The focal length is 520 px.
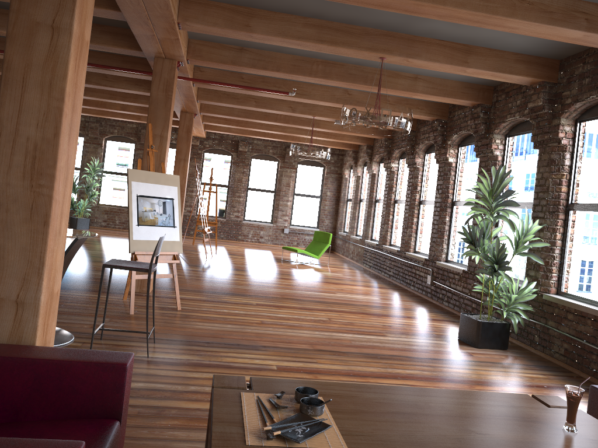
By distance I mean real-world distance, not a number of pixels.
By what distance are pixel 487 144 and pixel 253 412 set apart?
6.39 m

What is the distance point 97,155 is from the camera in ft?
50.7

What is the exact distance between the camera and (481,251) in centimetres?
596

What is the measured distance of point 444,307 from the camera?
8.26m

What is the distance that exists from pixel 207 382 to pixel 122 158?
43.0 feet

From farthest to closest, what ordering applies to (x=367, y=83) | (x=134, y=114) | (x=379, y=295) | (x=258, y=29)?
(x=134, y=114) > (x=379, y=295) > (x=367, y=83) > (x=258, y=29)

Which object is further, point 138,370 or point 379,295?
point 379,295

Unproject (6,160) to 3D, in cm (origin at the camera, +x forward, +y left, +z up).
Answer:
(238, 135, 18)

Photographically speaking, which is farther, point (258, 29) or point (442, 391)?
point (258, 29)

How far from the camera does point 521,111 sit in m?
6.68

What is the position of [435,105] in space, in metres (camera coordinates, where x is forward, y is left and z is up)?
(8.87, -2.34, 1.62)

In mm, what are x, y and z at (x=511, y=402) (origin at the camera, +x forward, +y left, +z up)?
(2463, -1013, -963)

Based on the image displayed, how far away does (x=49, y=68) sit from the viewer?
2410 mm

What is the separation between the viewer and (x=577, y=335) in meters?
5.26

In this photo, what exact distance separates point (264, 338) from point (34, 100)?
3.46m

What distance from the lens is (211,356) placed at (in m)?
4.41

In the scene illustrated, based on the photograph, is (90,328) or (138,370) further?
(90,328)

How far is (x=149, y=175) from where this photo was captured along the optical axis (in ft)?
19.7

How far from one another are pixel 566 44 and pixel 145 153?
16.7 feet

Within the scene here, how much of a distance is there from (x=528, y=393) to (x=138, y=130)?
13.6 metres

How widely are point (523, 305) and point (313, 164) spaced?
11252 millimetres

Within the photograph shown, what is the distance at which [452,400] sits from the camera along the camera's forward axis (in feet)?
7.85

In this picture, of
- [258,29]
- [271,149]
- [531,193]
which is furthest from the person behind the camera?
[271,149]
